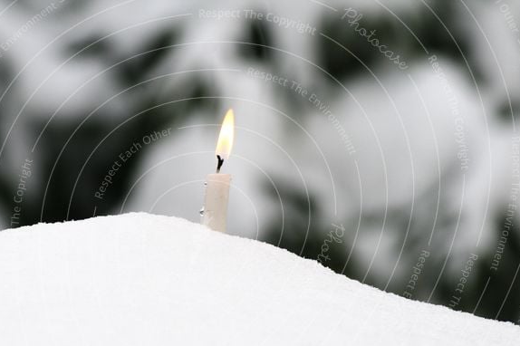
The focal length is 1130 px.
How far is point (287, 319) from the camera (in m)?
0.48
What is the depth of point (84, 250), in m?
0.52
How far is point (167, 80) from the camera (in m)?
0.73
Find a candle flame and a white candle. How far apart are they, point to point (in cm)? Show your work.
Candle flame: pixel (226, 136), depth: about 58.3 cm
White candle: pixel (219, 179), depth: about 56.6 cm
Difference across the image: about 2.4 cm
Depth difference = 58.3 - 56.6 = 1.7 cm
Distance = sqrt(difference across the image^2 + depth difference^2) = sqrt(2.4^2 + 1.7^2) = 2.9 cm
